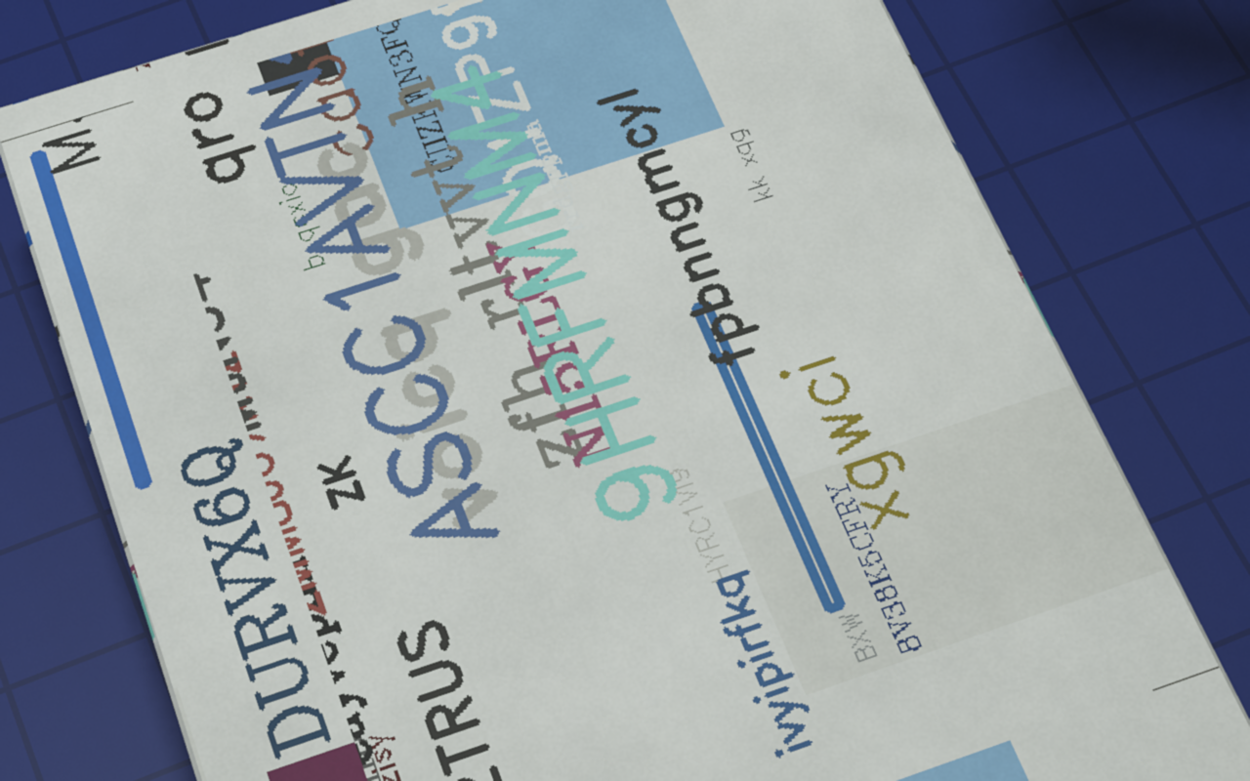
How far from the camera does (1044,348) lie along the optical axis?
1.700ft

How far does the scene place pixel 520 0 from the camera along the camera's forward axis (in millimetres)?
559

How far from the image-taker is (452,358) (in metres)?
0.52

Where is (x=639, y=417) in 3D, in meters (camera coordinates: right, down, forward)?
(0.002, 0.005, 0.514)

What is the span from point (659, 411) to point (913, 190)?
0.06 metres

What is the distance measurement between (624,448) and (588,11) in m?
0.09

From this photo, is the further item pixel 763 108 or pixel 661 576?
pixel 763 108

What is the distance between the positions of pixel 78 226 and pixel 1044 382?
0.17 metres

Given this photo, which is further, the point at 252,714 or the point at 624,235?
the point at 624,235

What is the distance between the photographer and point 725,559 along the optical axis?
1.640ft

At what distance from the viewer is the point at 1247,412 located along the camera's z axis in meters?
0.56

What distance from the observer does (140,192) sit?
54.0 cm

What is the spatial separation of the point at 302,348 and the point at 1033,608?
133mm

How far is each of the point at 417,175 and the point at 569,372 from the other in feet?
0.16

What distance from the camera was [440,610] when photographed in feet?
1.63

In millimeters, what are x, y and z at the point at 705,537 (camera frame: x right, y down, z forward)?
(13, 24, 502)

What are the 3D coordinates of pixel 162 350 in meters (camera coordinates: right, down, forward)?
(-0.080, -0.007, 0.523)

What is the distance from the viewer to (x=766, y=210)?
53.4cm

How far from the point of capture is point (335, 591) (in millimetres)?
499

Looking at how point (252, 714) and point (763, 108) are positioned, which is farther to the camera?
point (763, 108)

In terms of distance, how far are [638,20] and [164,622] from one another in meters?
0.14
